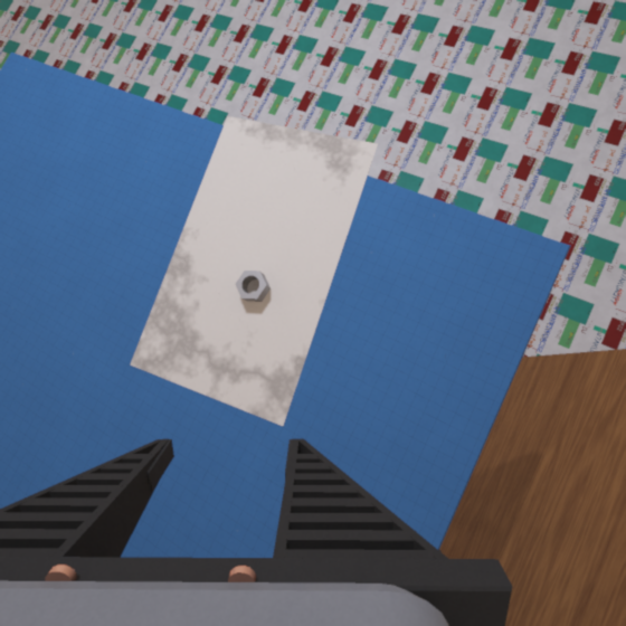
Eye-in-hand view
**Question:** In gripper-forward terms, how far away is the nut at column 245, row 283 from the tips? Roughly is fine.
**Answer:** 27 centimeters

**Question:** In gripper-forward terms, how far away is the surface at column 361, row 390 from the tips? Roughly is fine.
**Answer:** 21 centimeters

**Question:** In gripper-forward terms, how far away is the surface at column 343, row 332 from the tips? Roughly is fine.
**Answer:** 24 centimeters

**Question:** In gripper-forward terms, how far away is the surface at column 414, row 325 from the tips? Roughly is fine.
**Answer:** 23 centimeters

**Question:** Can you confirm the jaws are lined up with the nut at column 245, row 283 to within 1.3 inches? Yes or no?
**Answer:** no

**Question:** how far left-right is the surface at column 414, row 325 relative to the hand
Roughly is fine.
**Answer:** 13 centimeters to the right

